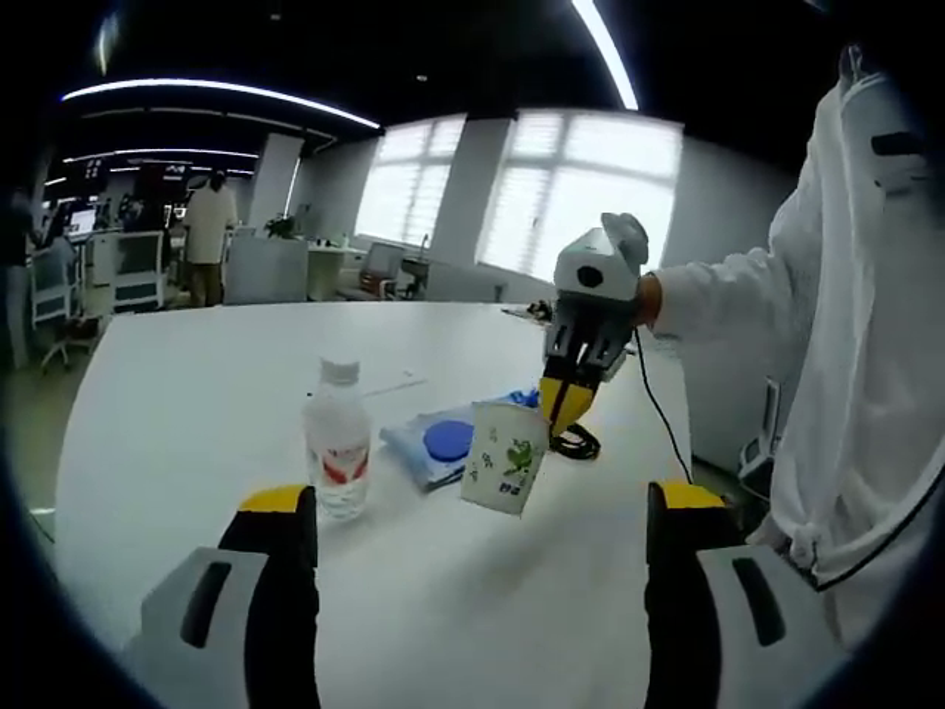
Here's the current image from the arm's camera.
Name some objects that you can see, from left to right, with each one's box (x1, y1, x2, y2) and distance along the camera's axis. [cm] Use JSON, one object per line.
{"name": "clear plastic bottle", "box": [303, 357, 372, 518], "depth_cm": 22.6}
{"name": "office chair", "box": [337, 242, 406, 301], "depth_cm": 307.6}
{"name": "blue round lid", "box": [424, 419, 474, 462], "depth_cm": 44.0}
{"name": "black coiled cable", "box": [549, 422, 601, 461], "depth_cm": 52.0}

